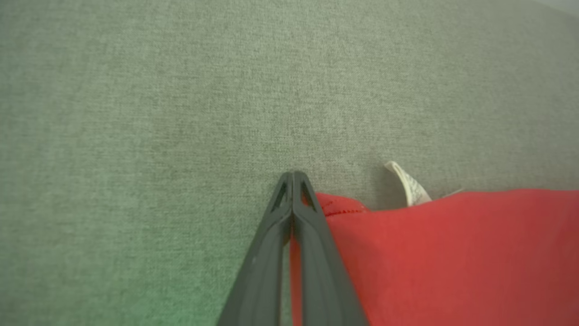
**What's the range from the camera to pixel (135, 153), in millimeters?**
I'd say 91 millimeters.

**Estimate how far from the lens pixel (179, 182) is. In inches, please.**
Somewhere near 3.6 inches.

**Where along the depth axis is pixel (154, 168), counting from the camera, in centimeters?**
9.1 centimeters, roughly.

